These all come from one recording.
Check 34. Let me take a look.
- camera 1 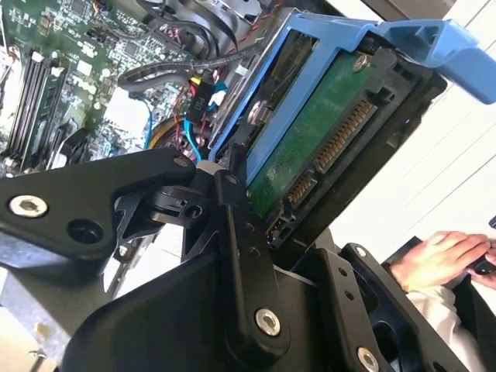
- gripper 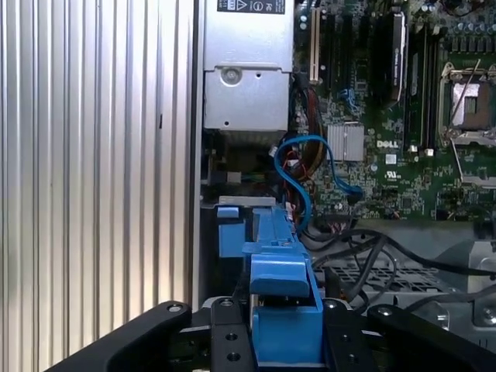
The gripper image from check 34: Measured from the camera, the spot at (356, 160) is 37.2 cm away.
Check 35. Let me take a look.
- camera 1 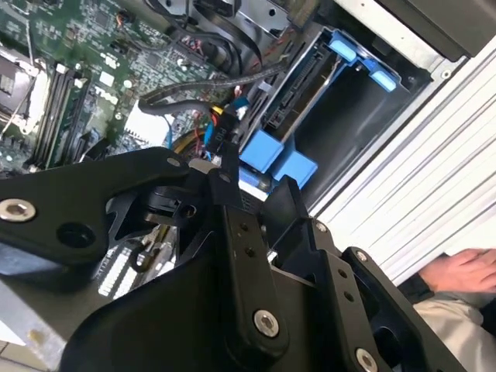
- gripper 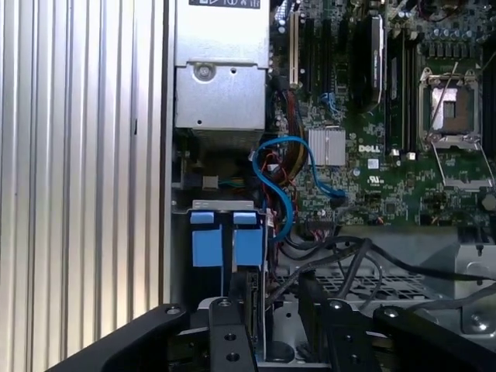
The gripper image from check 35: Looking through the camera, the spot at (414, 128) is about 36.2 cm away.
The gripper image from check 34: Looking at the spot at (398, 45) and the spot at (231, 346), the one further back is the spot at (398, 45).
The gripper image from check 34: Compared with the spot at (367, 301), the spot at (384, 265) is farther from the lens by 9.2 cm.
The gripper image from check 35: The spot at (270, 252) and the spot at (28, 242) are 28.5 cm apart.
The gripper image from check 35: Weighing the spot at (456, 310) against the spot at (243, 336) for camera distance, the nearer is the spot at (243, 336).
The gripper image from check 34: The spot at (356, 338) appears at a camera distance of 9.3 cm.
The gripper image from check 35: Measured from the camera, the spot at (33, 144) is 35.7 cm away.
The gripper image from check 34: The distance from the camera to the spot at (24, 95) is 38.0 cm.
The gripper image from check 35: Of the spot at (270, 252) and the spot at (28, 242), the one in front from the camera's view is the spot at (270, 252).
